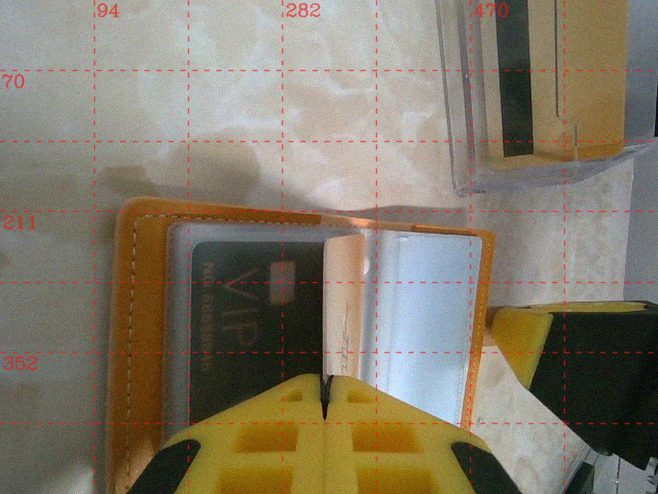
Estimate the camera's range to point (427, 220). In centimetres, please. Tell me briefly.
That's 17.3 cm.
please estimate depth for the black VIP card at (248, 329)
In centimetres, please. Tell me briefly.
Somewhere near 9.9 cm.
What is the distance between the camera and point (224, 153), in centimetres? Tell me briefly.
Depth: 10.4 cm.
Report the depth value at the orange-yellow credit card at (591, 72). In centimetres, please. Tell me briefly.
Estimated at 16.7 cm.
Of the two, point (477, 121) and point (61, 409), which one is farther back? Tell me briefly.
I'd go with point (477, 121).
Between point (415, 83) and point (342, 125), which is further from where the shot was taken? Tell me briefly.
Point (415, 83) is more distant.
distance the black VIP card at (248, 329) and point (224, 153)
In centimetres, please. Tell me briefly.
They're about 4.5 cm apart.
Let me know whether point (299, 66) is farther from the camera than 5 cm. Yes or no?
yes
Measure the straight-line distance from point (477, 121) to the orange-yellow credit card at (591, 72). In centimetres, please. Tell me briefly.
That's roughly 4.9 cm.
